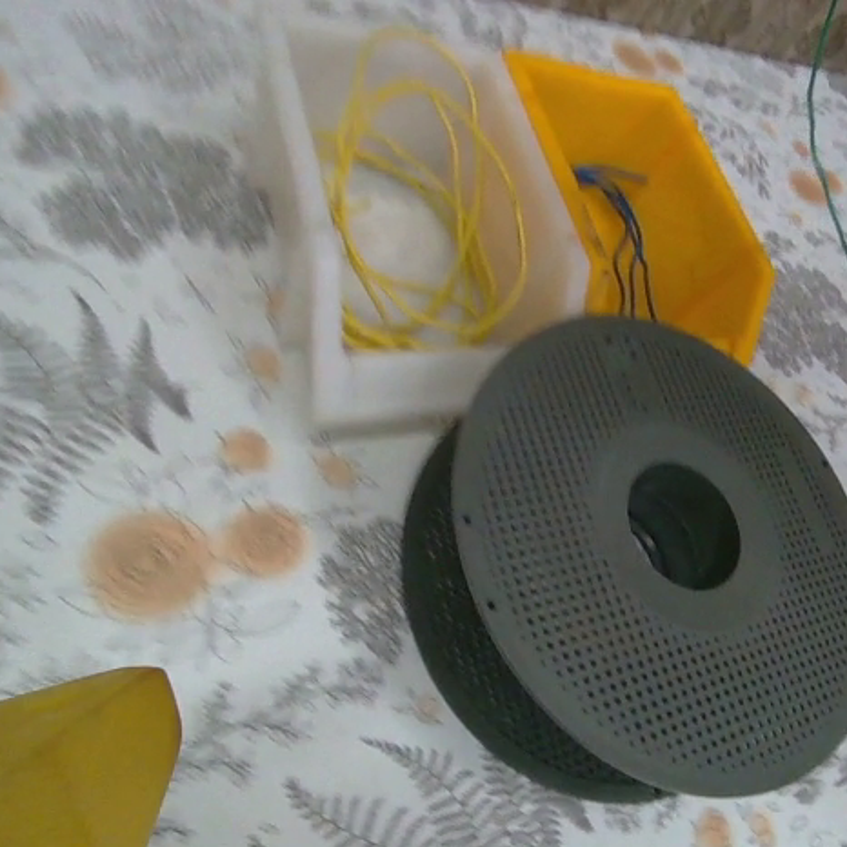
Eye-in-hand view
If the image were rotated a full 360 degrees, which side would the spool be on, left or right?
right

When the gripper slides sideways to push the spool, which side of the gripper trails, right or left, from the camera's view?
left

